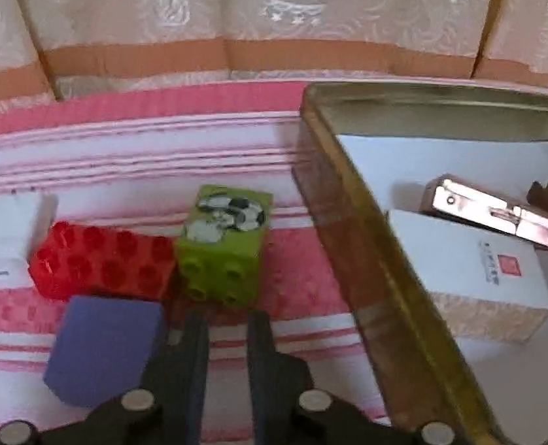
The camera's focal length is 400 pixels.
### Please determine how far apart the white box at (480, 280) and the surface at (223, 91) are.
approx. 0.241m

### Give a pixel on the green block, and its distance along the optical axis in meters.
(225, 244), 0.145m

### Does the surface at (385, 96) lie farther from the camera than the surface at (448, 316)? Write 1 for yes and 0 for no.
1

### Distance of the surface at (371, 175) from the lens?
approx. 0.222m

